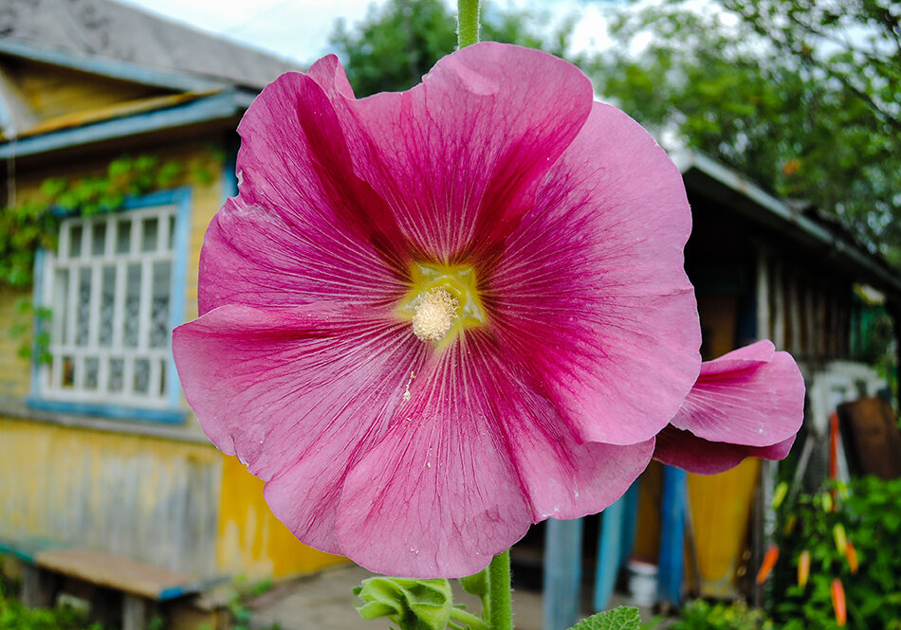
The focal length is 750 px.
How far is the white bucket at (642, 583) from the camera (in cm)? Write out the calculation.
Opposite edges: (642, 561), (642, 607)
Real span ≈ 30.1 cm
Span in the image = 607 − 561 = 46 px
Distance from the camera = focal length × real span ÷ span in the image = 750 × 30.1 ÷ 46 = 490.8 cm
